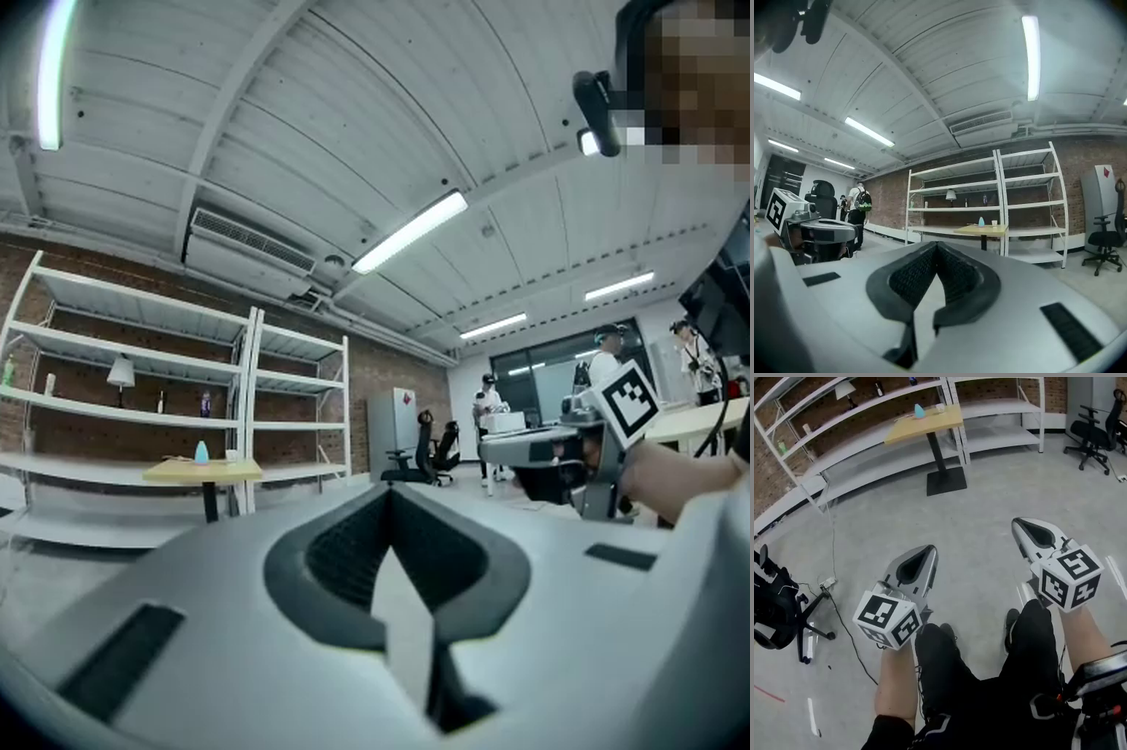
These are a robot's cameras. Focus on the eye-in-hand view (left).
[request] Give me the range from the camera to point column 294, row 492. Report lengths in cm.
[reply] 224.8 cm
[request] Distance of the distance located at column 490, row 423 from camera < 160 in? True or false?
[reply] True
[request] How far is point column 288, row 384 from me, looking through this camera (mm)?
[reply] 2227 mm
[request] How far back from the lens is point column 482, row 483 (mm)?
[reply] 2889 mm
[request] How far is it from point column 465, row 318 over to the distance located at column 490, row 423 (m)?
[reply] 1.832 m
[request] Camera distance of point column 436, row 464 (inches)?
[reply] 121.6 in
